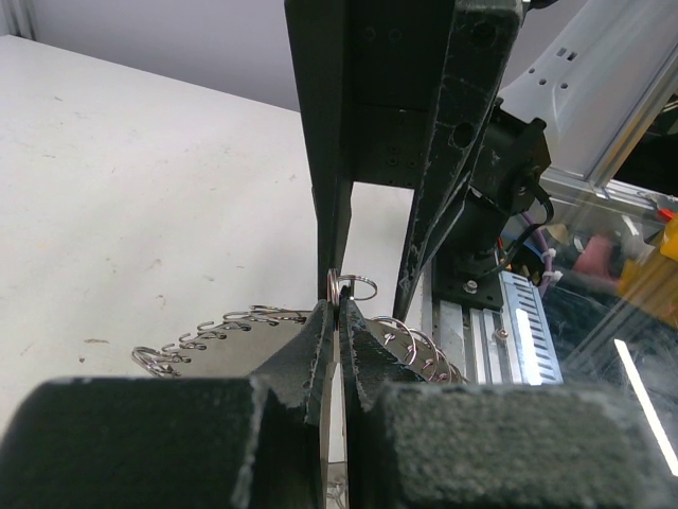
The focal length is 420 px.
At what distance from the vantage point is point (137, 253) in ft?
1.177

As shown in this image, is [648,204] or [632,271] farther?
[648,204]

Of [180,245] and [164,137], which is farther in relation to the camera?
[164,137]

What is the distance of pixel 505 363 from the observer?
35.5cm

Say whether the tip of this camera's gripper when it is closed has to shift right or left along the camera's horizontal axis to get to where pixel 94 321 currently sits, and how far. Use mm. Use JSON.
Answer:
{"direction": "left", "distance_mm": 179}

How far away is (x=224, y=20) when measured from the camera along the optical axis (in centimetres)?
64.6

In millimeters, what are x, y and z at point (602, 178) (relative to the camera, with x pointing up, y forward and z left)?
(135, 693, -443)

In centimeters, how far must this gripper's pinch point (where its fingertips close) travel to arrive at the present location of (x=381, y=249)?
29.2

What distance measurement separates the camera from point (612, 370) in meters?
0.374

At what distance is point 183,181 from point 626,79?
0.640m

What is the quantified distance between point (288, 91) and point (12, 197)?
0.443m

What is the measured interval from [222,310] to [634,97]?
0.673m

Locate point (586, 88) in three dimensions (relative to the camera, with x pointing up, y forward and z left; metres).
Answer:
(0.151, 0.364, -0.219)

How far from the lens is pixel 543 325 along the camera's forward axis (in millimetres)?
402

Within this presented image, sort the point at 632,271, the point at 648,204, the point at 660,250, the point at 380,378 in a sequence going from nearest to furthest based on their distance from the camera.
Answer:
the point at 380,378
the point at 632,271
the point at 660,250
the point at 648,204

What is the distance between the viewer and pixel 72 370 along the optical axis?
26.9cm

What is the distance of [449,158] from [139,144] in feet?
1.478

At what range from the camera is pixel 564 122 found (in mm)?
369

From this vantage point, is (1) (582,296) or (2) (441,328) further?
(1) (582,296)

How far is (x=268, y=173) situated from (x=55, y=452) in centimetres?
49.2

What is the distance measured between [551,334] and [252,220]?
31.5 centimetres

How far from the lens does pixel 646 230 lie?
608 mm

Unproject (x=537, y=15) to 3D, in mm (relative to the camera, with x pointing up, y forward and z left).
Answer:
(343, 580, -280)

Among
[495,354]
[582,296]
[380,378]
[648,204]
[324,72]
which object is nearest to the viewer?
[380,378]

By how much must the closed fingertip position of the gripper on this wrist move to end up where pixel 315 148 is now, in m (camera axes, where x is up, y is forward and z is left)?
(0.061, 0.013, 0.010)

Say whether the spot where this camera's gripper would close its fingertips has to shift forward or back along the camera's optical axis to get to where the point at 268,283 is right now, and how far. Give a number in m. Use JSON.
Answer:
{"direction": "forward", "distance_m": 0.216}

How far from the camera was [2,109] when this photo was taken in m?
0.488
